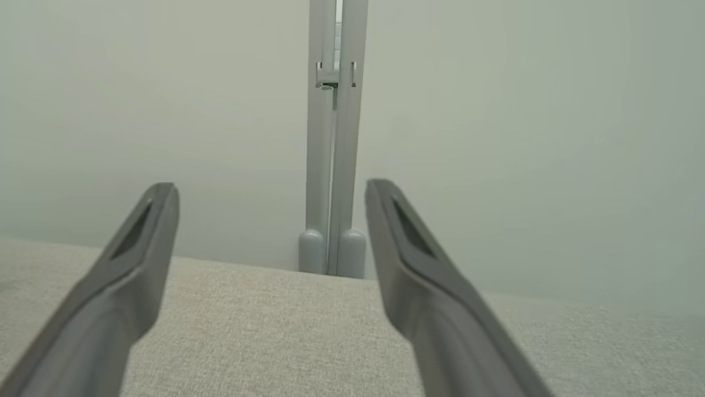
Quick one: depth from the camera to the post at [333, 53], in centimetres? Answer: Roughly 53.7 centimetres
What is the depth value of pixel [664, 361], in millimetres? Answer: Roughly 369 millimetres
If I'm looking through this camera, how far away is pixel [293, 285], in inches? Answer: Roughly 15.7 inches
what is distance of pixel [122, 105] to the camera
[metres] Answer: Roughly 0.582 metres
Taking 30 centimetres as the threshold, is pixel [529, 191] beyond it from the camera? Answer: Yes
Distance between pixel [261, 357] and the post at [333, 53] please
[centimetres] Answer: Roughly 35.2 centimetres
